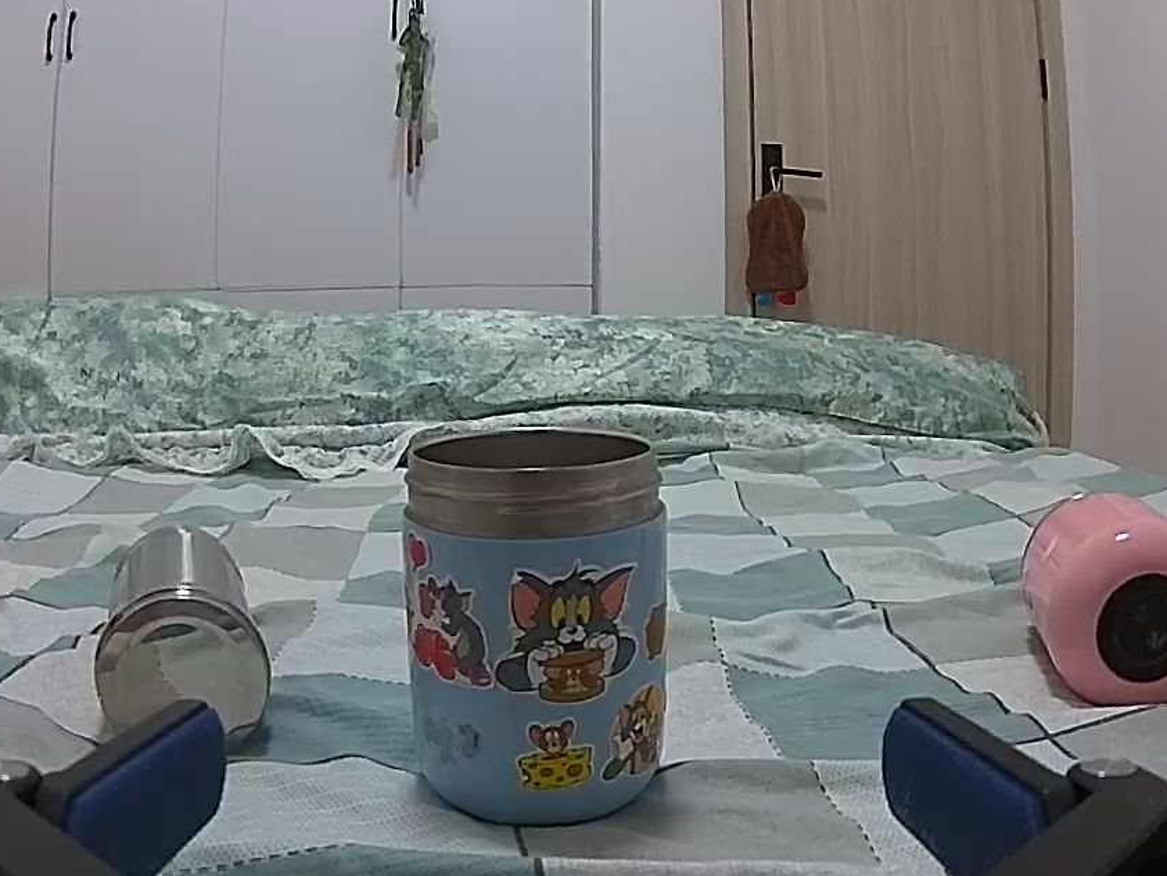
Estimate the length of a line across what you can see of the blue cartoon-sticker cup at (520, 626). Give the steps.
True size ≈ 7.8 cm
Opposite edges: (406, 626), (665, 626)
Size in the image = 665 − 406 = 259 px
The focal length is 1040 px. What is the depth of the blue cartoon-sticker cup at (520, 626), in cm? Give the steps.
Depth = focal length × true size / size in the image = 1040 × 7.8 / 259 = 31.3 cm
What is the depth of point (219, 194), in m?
2.235
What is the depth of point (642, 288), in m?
2.325
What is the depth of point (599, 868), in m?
0.237
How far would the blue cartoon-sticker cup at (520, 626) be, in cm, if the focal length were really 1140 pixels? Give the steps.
Depth = focal length × true size / size in the image = 1140 × 7.8 / 259 = 34.3 cm
